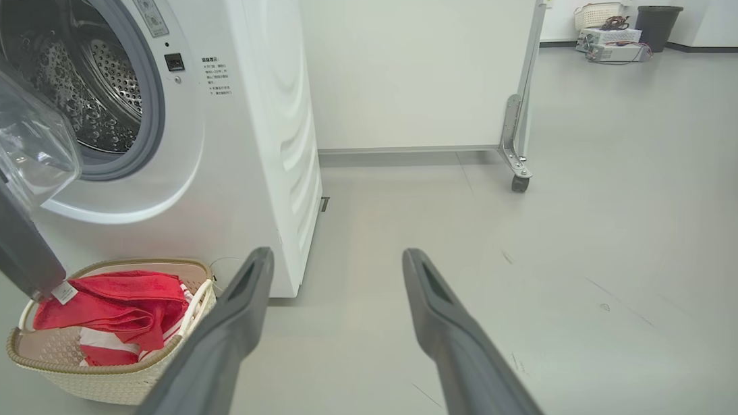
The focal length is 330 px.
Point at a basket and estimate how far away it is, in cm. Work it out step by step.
Location: (593, 13)
Edge pixels: (575, 19), (620, 9)
Span in pixels = √((620 − 575)² + (19 − 9)²) = 46 px
Actual span ≈ 30.8 cm
Distance = focal length × actual span / span in pixels = 330 × 30.8 / 46 = 221.0 cm
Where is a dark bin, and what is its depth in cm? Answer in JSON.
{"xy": [656, 19], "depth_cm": 206.3}
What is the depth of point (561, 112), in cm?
139.6
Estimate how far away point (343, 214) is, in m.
0.968
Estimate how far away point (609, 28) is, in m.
2.259
